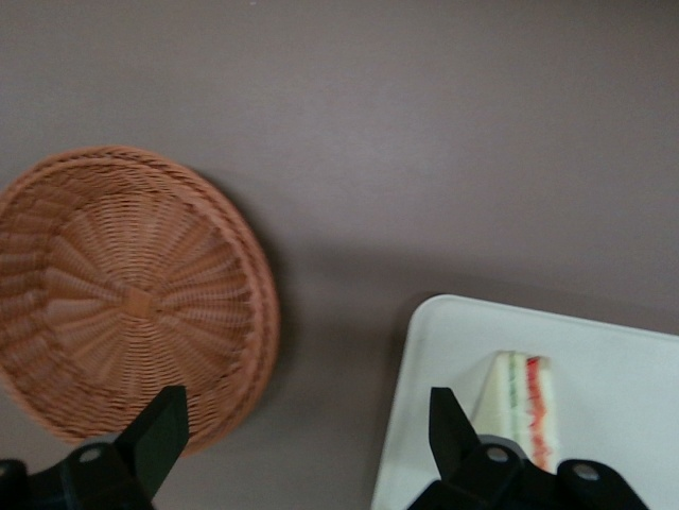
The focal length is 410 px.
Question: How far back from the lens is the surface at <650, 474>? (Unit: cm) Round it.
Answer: The camera is 40 cm from the surface at <650, 474>.

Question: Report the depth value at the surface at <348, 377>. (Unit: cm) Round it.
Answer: I'd say 42 cm.

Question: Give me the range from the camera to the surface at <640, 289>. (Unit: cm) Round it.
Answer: It's roughly 38 cm from the lens.

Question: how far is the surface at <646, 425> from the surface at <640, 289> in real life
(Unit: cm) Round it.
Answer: Around 14 cm, point to point.

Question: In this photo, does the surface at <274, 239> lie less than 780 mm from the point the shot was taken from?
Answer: Yep.

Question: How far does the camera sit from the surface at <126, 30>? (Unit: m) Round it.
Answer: The surface at <126, 30> sits about 0.38 m away.

